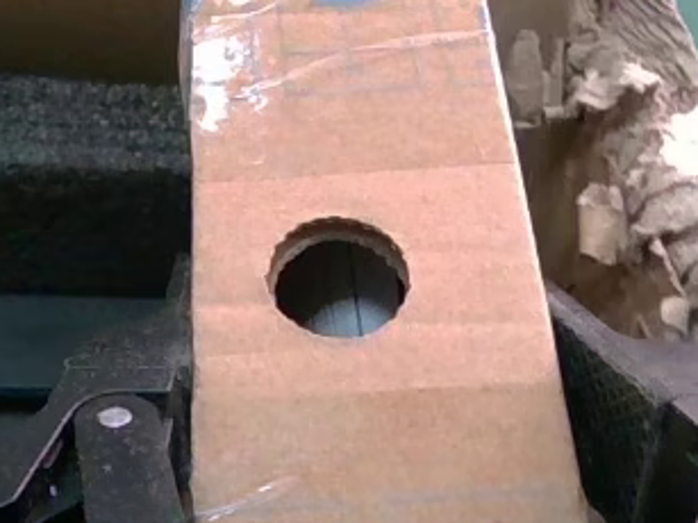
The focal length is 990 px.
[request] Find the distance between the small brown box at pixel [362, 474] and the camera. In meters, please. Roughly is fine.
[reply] 0.12 m.
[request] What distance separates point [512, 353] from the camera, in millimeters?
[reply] 132 mm.
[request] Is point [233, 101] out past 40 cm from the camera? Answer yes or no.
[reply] No.
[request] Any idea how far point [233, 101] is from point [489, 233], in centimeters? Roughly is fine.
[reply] 4 cm.
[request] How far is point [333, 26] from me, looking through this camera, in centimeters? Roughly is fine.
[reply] 15 cm.
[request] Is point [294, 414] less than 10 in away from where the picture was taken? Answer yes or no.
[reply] Yes.
